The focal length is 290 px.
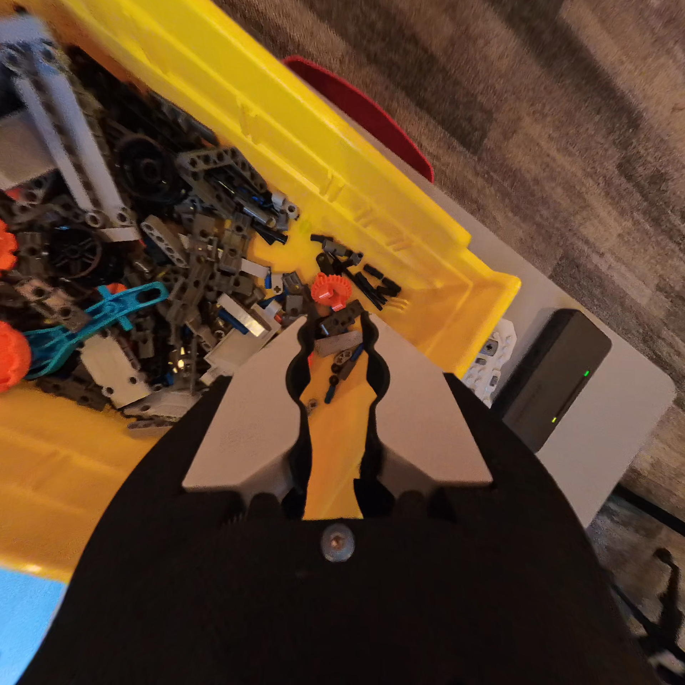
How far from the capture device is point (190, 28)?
0.102m

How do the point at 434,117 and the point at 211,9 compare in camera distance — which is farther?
the point at 434,117

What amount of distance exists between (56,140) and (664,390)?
54.7 cm

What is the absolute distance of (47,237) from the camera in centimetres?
15.3

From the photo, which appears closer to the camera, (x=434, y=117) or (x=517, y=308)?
(x=517, y=308)

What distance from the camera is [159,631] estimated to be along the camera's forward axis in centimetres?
4.1

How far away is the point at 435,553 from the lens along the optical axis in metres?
0.049

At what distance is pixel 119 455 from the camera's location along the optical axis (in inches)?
6.72

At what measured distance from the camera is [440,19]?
842 mm

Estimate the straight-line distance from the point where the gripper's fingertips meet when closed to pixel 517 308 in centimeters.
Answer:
19.1

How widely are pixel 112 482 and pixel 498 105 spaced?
1305 millimetres

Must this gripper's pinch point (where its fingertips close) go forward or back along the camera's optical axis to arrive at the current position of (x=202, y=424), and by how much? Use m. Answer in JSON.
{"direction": "back", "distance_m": 0.076}

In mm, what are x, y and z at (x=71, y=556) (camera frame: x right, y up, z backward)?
(-116, -91, -123)

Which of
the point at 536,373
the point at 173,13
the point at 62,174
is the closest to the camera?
the point at 173,13

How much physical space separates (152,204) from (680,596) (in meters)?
3.119

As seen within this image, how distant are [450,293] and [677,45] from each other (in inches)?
68.72

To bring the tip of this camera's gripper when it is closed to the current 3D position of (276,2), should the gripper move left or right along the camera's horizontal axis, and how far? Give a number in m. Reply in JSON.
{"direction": "left", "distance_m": 0.170}

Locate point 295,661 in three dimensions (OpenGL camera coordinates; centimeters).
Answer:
(-0.6, -4.3, -3.8)

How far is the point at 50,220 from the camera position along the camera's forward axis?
15.5 centimetres

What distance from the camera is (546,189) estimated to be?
1.024 metres

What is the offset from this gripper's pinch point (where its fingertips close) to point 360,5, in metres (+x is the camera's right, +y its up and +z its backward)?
(0.050, 0.917, -0.639)

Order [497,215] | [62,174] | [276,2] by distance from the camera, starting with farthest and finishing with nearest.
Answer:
[497,215]
[276,2]
[62,174]

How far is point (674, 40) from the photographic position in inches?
39.95

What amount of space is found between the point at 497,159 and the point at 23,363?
1.236 metres

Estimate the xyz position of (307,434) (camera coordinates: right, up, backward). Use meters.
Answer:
(-0.009, -0.024, -0.075)

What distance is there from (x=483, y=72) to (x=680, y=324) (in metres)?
1.379

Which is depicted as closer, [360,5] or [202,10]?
[202,10]
